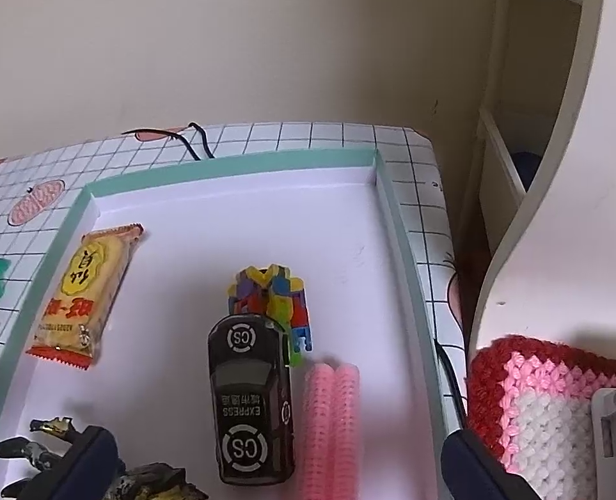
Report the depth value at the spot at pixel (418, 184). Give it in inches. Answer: I'd say 11.9 inches.
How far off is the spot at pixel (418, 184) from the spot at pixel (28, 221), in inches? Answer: Looks like 14.0 inches.
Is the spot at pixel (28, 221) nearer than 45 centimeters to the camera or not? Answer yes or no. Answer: Yes
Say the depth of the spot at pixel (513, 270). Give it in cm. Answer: About 17.3 centimeters.
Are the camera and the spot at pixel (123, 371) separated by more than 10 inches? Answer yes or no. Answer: No
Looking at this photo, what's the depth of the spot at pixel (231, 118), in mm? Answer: Close to 460 millimeters.
